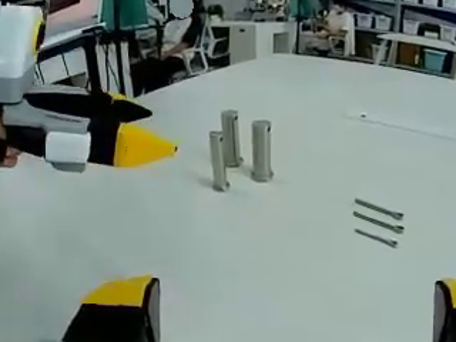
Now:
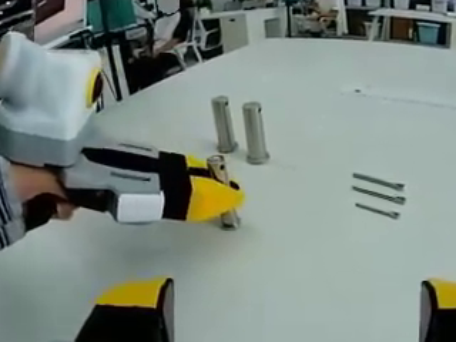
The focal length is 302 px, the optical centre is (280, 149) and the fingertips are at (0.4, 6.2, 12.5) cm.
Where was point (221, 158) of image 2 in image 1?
[225, 171]
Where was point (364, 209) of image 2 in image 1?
[364, 235]
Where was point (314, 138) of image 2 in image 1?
[318, 161]
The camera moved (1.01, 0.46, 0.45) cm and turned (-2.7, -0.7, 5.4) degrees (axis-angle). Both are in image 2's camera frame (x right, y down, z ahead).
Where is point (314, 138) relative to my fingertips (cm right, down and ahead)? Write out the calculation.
Match in image 1: (318, 161)
Lens distortion: small
Without the rotation = (318, 161) rotated by (2.7, 0.7, -5.4) degrees = (322, 143)
Shift in x = 322 − 314 = 8 px, too small to triangulate
Depth ≈ 36.8 cm
Right of the camera = (x − centre x) × depth ÷ focal length = (314 − 280) × 36.8 ÷ 302 = 4.1 cm
Down from the camera = (y − centre y) × depth ÷ focal length = (138 − 149) × 36.8 ÷ 302 = -1.3 cm
Offset = (right, down, depth) − fingertips = (4.1, -1.3, 36.8) − (0.4, 6.2, 12.5) = (3.7, -7.5, 24.3) cm
Would the fingertips close on that exact spot? no
